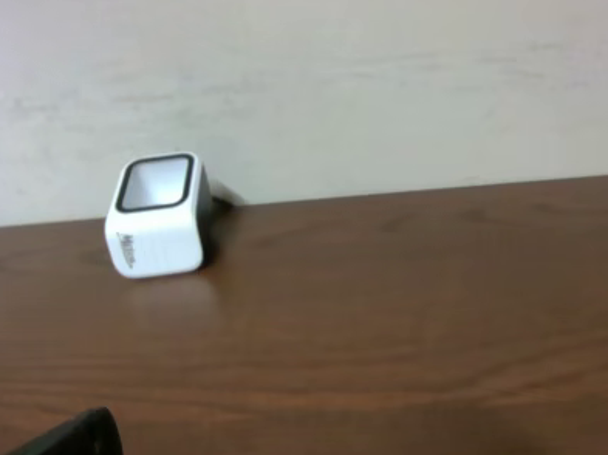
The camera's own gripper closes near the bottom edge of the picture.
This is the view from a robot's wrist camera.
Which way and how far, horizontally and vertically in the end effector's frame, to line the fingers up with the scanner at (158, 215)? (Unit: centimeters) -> left 19.1 centimeters, down 7.7 centimeters
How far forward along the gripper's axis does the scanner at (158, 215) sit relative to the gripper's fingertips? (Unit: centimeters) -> roughly 36.4 centimeters
